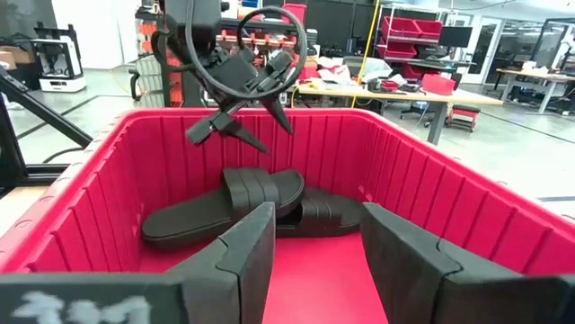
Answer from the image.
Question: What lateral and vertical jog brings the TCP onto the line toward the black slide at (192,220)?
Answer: 6.3 inches left, 7.3 inches down.

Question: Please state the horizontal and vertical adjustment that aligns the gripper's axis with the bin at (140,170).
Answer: 9.4 inches left, 4.3 inches down.

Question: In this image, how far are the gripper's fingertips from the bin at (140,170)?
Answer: 16.1 inches.

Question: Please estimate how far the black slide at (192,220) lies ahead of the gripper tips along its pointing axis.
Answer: 11.5 inches.

